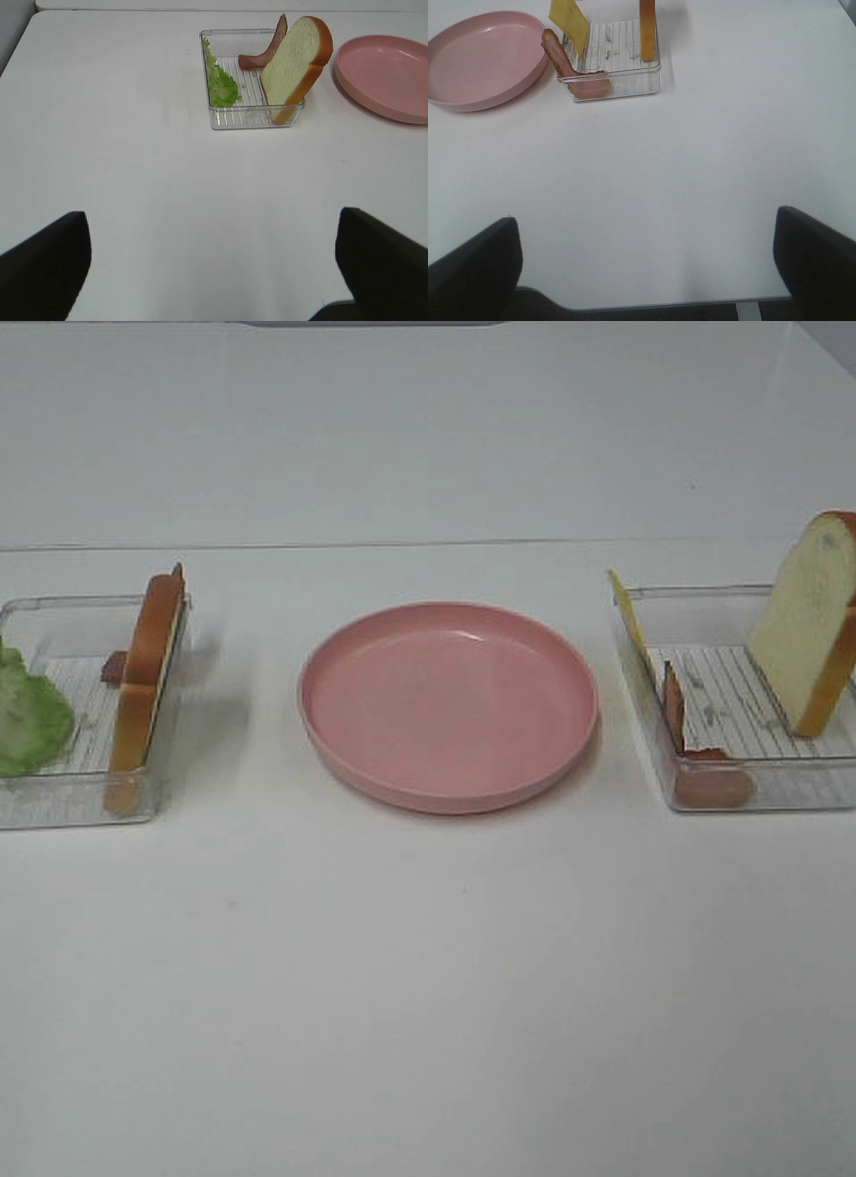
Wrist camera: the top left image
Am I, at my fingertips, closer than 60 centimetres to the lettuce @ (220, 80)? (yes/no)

yes

